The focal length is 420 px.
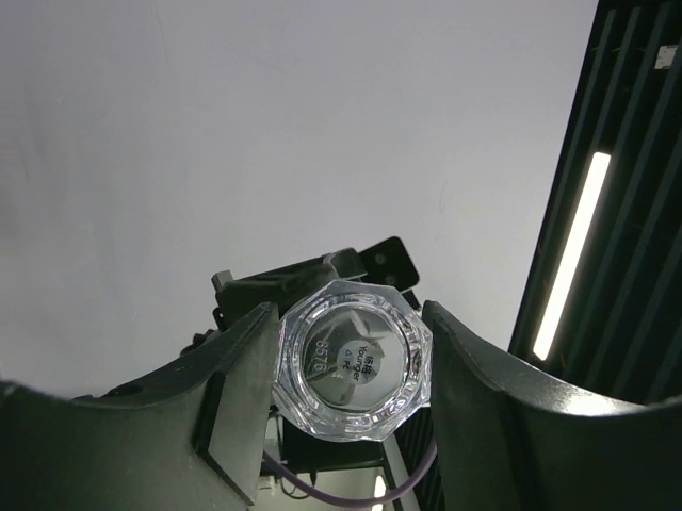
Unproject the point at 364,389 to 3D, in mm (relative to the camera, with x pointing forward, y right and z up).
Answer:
(133, 6, -43)

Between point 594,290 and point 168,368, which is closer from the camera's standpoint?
point 168,368

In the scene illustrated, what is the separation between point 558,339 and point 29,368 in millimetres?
2411

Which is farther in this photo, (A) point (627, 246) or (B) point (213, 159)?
(A) point (627, 246)

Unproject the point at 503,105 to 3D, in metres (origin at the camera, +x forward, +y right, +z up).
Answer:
(0.637, 0.242, 0.232)

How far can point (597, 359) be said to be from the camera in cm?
200.5

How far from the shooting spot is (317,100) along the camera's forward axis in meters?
0.606

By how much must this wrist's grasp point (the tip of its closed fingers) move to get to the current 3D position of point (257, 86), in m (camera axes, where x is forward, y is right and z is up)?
(0.438, -0.127, 0.260)

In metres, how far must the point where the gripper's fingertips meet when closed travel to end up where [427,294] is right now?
0.638

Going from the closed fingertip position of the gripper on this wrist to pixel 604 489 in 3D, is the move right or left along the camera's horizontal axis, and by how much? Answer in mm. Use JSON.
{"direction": "right", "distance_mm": 28}

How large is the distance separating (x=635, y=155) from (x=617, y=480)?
2.255 meters

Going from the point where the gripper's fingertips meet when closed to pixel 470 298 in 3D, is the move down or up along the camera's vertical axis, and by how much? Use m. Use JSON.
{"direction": "down", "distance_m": 0.061}

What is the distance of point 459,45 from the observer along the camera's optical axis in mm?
595

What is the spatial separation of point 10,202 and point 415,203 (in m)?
0.604

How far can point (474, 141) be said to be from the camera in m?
0.657

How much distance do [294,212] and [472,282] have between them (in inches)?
13.87

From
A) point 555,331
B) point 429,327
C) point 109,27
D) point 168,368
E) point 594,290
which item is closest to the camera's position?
point 168,368

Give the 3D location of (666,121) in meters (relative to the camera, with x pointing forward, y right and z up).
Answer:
(1.648, 1.281, 0.538)

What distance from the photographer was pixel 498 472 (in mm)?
70

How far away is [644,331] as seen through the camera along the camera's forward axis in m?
1.745

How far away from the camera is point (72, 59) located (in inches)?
21.01

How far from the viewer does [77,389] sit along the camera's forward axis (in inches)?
29.21

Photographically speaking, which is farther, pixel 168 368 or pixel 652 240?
pixel 652 240

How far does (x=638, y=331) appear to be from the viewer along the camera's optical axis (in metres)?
1.769

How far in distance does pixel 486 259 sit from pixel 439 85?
1.030ft

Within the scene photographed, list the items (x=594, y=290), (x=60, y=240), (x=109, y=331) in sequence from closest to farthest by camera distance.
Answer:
(x=60, y=240) → (x=109, y=331) → (x=594, y=290)

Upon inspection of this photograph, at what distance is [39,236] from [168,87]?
0.301 metres
